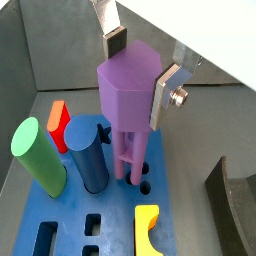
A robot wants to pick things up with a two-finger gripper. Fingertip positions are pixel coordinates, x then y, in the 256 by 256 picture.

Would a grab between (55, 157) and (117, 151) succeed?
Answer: Yes

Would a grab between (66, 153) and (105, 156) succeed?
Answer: Yes

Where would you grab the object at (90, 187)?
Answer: [[64, 163], [107, 137]]

